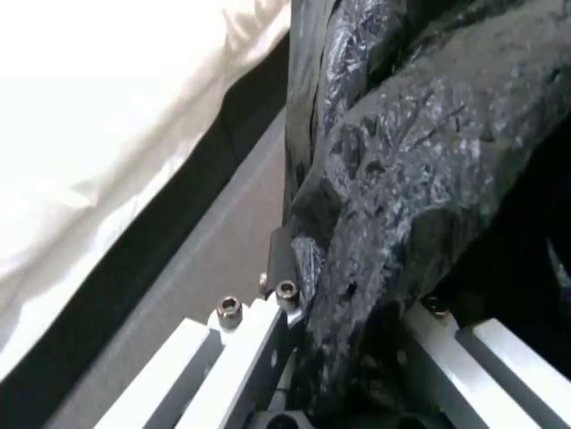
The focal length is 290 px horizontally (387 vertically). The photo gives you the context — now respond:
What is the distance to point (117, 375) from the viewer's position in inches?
14.26

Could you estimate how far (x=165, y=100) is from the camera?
0.324 meters

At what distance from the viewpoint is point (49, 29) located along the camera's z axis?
0.238 metres

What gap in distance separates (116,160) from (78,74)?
6.4 centimetres

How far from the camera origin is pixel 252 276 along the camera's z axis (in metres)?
0.533

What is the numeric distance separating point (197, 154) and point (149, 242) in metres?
0.117

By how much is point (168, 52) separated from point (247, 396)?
32.5 cm

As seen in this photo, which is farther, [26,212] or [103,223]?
[103,223]

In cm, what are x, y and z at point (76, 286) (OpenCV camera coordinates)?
(-20.1, 4.9, 27.9)

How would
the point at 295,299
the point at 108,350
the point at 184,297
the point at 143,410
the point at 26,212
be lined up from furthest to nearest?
1. the point at 184,297
2. the point at 108,350
3. the point at 26,212
4. the point at 295,299
5. the point at 143,410

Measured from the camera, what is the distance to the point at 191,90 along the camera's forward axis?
0.354m

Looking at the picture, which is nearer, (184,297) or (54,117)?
(54,117)

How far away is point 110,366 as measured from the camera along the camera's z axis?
0.355 meters

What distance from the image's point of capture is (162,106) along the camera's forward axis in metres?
0.322

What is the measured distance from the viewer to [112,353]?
1.160 feet

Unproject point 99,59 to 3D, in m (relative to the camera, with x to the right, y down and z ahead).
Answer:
(-0.172, -0.109, 0.267)

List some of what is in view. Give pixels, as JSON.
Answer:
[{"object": "bag", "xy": [417, 179]}]

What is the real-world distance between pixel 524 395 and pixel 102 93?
326 mm
